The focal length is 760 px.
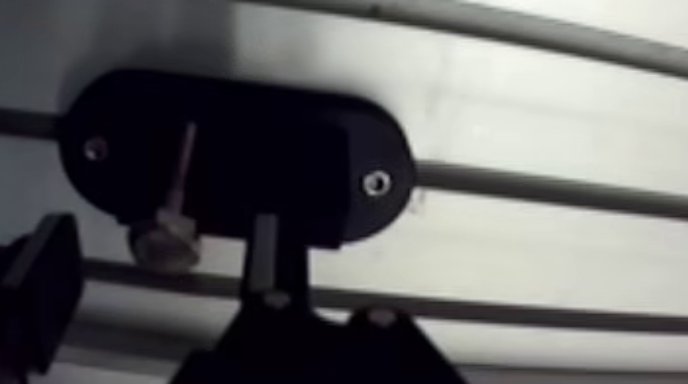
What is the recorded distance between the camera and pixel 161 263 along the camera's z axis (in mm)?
175

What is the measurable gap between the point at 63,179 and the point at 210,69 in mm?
60

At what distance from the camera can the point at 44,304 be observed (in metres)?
0.146

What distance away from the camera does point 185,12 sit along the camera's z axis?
20.0 centimetres

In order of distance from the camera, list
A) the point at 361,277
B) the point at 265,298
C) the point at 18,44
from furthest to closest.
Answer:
the point at 361,277 > the point at 18,44 > the point at 265,298

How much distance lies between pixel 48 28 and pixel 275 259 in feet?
0.339

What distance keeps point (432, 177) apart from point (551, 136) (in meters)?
0.040

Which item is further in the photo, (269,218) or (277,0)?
(277,0)

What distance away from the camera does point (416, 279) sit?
247 millimetres

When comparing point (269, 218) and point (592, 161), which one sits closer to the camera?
point (269, 218)

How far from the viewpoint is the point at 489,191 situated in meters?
0.238

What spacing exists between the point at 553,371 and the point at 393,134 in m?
0.124

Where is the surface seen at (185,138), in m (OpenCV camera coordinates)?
(-0.042, -0.014, 0.197)

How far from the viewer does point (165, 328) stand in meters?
0.251

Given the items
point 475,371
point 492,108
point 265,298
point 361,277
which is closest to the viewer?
point 265,298

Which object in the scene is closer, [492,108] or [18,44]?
[18,44]

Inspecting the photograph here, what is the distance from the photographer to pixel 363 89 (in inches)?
8.44

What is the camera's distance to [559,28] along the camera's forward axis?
0.216 meters

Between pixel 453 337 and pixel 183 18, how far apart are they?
0.144 m

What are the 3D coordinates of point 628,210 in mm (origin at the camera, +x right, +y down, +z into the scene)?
(97, 7, 244)

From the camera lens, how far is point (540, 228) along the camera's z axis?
0.242 m

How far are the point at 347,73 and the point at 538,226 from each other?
8.3cm

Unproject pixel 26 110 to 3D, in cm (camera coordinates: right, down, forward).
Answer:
(-9.5, -2.4, 20.9)
